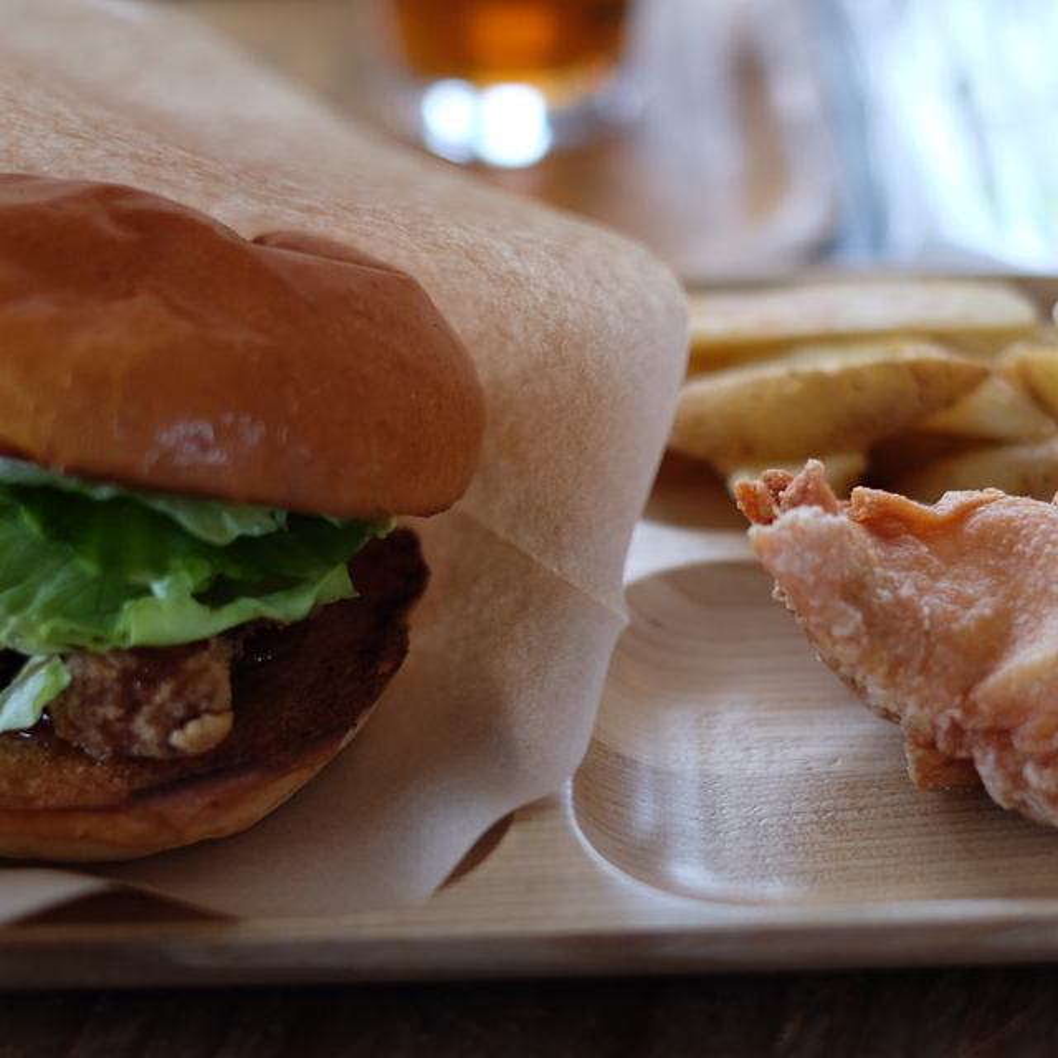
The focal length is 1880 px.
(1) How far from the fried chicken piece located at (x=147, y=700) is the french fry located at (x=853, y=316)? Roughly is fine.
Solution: around 18 cm
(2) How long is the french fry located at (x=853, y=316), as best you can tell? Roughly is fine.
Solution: around 8 cm
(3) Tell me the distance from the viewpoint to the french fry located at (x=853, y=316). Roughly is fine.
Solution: around 41 cm
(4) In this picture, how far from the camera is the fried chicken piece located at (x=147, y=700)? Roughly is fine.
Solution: around 31 cm
